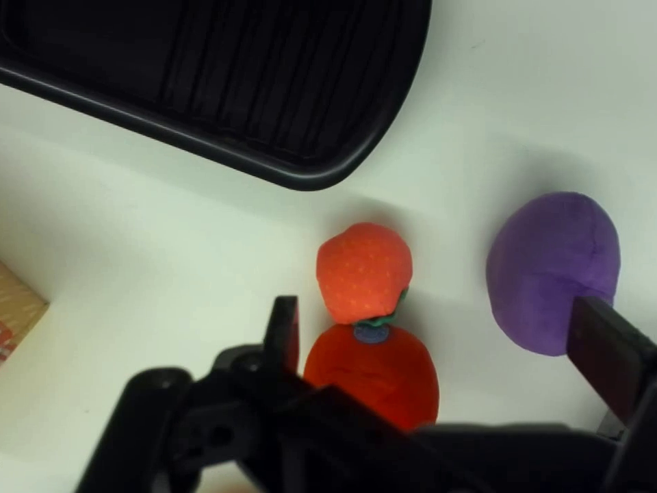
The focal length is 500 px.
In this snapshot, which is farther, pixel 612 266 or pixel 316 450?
pixel 612 266

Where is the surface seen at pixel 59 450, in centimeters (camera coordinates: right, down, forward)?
(-19.5, 14.8, 36.6)

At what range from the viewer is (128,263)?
326 mm

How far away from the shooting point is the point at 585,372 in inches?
5.78

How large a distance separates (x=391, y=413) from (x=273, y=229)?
131mm

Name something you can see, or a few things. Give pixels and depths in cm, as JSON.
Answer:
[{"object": "purple plush", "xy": [548, 270], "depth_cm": 22.0}, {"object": "red plush", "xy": [382, 372], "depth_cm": 25.8}, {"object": "smaller orange-red plush", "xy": [364, 270], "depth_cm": 26.9}, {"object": "black ridged tray", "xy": [304, 90], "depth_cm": 28.8}]

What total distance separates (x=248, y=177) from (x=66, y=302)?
0.499 ft

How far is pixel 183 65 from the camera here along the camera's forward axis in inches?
11.45

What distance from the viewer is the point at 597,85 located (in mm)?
278

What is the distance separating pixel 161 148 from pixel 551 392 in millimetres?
293

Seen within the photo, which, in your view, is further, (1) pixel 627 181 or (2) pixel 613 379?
(1) pixel 627 181

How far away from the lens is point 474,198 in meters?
0.300

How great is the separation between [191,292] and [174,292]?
11 millimetres

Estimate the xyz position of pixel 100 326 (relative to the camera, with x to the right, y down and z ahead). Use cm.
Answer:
(-15.3, 5.4, 33.9)

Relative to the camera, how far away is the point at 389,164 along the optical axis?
0.979 ft

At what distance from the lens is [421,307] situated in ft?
1.049

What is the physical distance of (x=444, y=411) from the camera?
33.7 centimetres

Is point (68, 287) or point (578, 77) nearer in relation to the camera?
point (578, 77)
